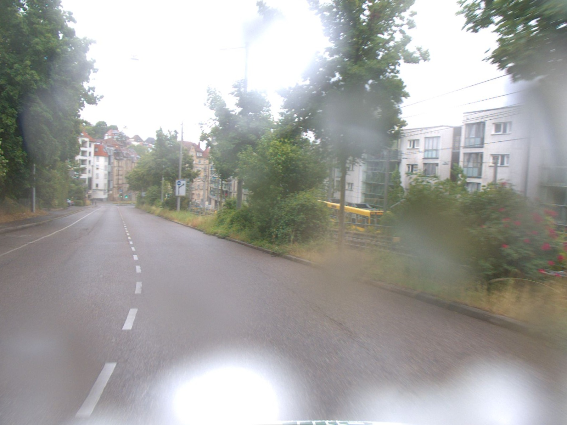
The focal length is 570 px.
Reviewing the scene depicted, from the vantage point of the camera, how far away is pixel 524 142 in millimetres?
47961

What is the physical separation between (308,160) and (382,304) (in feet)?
41.3

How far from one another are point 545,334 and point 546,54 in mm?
3375

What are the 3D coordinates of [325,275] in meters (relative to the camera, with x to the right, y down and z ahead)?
(0.94, 1.35, 12.87)

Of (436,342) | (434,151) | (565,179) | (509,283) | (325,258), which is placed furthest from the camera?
(434,151)

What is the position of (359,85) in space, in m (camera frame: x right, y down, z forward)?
(2.03, -3.22, 15.22)

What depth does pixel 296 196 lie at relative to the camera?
71.3ft

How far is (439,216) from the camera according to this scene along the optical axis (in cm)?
1032

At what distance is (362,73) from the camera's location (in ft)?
44.7

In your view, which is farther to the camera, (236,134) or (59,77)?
(59,77)

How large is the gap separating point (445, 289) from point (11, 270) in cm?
1020

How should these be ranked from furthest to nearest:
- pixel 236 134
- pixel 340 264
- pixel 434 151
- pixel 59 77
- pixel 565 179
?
1. pixel 434 151
2. pixel 565 179
3. pixel 59 77
4. pixel 236 134
5. pixel 340 264

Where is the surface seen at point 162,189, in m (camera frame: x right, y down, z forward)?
(-15.16, -2.80, 72.38)

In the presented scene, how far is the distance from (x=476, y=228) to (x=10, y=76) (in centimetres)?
2901

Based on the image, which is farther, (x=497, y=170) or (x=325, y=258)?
(x=497, y=170)

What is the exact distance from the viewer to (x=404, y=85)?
13956 millimetres

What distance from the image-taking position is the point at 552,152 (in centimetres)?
4362

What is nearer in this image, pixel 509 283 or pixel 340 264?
pixel 509 283

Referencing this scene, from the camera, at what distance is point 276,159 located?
20.6m

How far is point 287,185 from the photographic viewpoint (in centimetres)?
2106

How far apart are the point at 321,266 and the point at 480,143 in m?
43.7

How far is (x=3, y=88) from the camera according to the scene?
33.5m

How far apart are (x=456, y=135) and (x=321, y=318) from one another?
182ft
